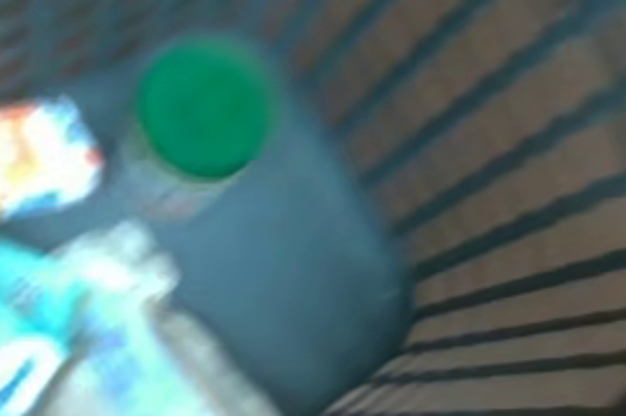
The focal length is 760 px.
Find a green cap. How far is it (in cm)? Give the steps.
Location: (208, 91)
Edges: (138, 109), (275, 109)
Span in the image = 275 - 138 = 137 px
Physical span ≈ 6.9 cm
Distance = focal length × physical span / span in the image = 760 × 6.9 / 137 = 38.3 cm
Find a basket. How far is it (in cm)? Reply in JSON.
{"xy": [571, 212], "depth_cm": 34.7}
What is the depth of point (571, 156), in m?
0.34
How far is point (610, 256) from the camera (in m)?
0.32
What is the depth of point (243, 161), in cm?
37.6
